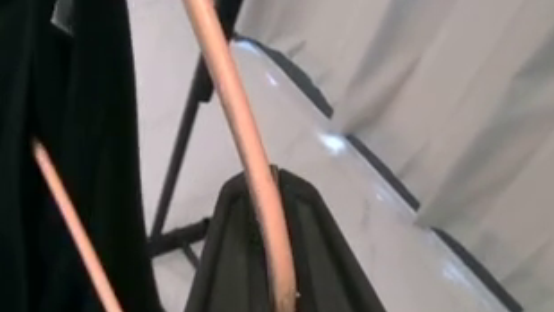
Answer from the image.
Prompt: i need the depth for pixel (x=228, y=169)
Round it.
Response: Looks like 1.6 meters.

Prompt: How far away does pixel (x=502, y=257) sit from the point where this was shot? Round it.
Response: 1.6 meters or so.

Prompt: i need the depth for pixel (x=432, y=149)
Round it.
Response: Roughly 1.7 meters.

Prompt: What's the camera's distance to pixel (x=445, y=286)? Round it.
Response: 1.6 meters, roughly.

Prompt: distance from camera to pixel (x=409, y=151)? Round it.
Response: Roughly 1.8 meters.

Prompt: Please report the distance between the lens and pixel (x=429, y=185). Round it.
Response: It's 1.7 meters away.

